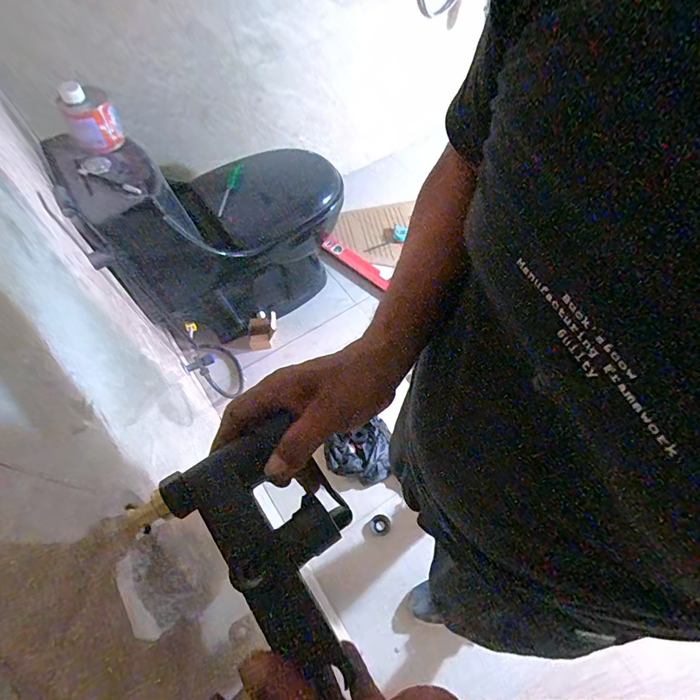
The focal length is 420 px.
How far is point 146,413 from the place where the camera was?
1.10 m

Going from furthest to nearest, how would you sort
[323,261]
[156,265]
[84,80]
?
[323,261] > [156,265] > [84,80]

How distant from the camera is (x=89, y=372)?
3.098 feet

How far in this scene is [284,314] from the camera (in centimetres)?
152.6

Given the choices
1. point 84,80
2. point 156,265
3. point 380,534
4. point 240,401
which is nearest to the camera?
point 240,401

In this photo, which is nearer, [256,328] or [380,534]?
[380,534]

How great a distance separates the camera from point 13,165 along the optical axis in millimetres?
761

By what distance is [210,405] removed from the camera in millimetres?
1255

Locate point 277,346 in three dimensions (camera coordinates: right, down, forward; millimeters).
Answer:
(-246, -12, 1421)

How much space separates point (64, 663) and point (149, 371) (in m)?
0.65

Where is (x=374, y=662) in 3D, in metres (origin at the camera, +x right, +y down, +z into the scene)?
(0.061, 0.792, 1.059)

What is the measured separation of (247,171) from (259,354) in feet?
1.81

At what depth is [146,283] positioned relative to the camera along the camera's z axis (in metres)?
1.03

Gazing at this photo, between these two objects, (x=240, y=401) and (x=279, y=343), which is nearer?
(x=240, y=401)

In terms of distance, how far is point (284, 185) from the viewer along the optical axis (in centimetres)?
118.7

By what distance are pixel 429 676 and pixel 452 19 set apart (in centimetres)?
214.9

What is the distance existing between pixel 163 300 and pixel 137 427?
33.5 centimetres

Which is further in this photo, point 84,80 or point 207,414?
point 207,414

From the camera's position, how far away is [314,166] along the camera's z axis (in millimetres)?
1276

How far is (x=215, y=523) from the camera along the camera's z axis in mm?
307

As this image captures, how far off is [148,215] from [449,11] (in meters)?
1.43

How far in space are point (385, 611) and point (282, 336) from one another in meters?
0.87

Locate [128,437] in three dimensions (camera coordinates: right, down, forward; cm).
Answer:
(-56.6, 22.3, 107.6)
